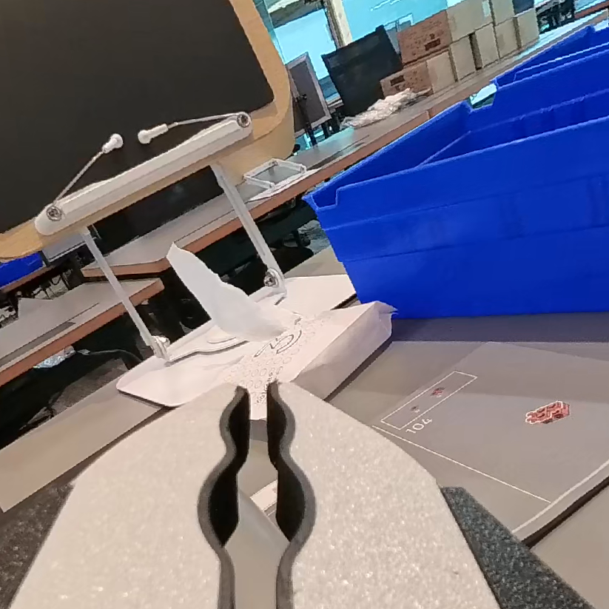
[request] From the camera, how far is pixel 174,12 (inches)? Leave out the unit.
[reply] 23.1
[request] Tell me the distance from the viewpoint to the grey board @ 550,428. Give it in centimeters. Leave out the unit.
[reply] 26.4
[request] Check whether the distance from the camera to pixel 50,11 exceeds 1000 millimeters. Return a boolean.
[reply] False
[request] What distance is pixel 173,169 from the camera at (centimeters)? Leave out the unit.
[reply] 55.5
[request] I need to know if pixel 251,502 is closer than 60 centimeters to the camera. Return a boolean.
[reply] True
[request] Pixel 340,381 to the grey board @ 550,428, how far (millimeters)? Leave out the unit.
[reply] 145
